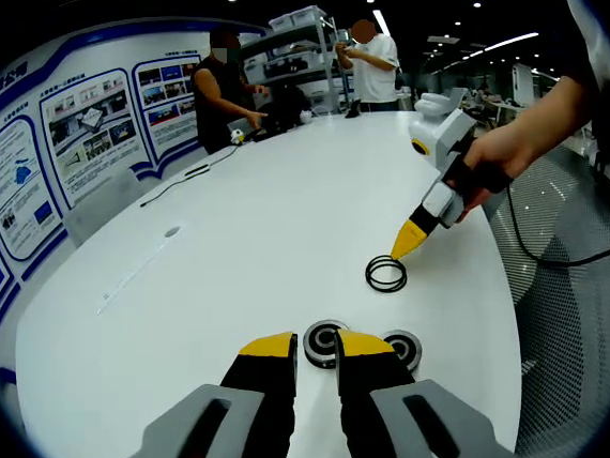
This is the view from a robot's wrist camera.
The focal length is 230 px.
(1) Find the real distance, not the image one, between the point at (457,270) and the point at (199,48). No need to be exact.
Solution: About 300 cm
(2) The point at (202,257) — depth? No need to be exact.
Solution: About 34 cm
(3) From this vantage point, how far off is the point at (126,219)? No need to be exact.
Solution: About 63 cm
